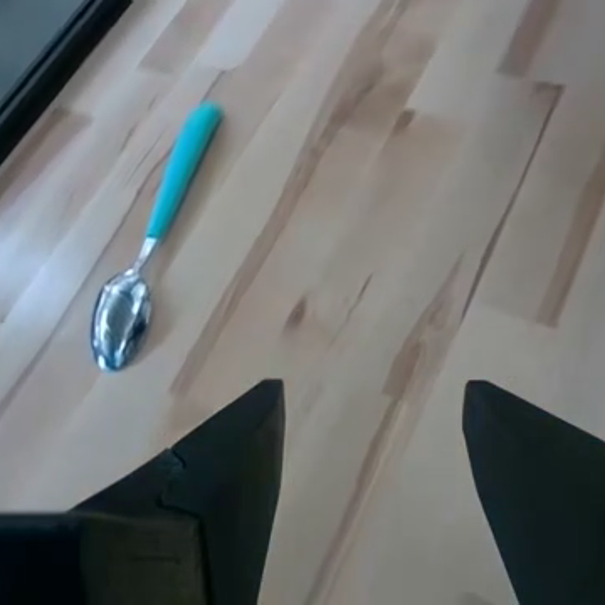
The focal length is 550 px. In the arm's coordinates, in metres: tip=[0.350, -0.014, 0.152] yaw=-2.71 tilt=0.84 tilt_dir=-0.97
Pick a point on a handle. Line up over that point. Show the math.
Handle: pixel (195, 135)
Going straight down, the gripper lands at: (412, 505)
Error right in the image ≈ -0.125 m
Error up in the image ≈ 0.233 m
Image right, in the arm's axes = (cos(yaw), sin(yaw)) = (cos(-2.71), sin(-2.71)) = (-0.908, -0.418)
Image up, in the arm's axes = (-sin(yaw), cos(yaw)) = (0.418, -0.908)
Move = error right * image right + error up * image up = -0.125 * (-0.908, -0.418) + 0.233 * (0.418, -0.908) = (0.211, -0.159) m
Goal = tip + move = (0.350, -0.014) + (0.211, -0.159) = (0.561, -0.173) m
Length of the move = sqrt(0.211^2 + (-0.159)^2) = 0.264 m
Lined up to begin with (within 0.02 m)? 0.264 >= 0.02, so no
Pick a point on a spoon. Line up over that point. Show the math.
Spoon: pixel (125, 305)
Going straight down, the gripper lands at: (412, 505)
Error right in the image ≈ -0.158 m
Error up in the image ≈ 0.113 m
Image right, in the arm's axes = (cos(yaw), sin(yaw)) = (cos(-2.71), sin(-2.71)) = (-0.908, -0.418)
Image up, in the arm's axes = (-sin(yaw), cos(yaw)) = (0.418, -0.908)
Move = error right * image right + error up * image up = -0.158 * (-0.908, -0.418) + 0.113 * (0.418, -0.908) = (0.191, -0.037) m
Goal = tip + move = (0.350, -0.014) + (0.191, -0.037) = (0.541, -0.051) m
Length of the move = sqrt(0.191^2 + (-0.037)^2) = 0.195 m
Lined up to begin with (within 0.02 m)? 0.195 >= 0.02, so no
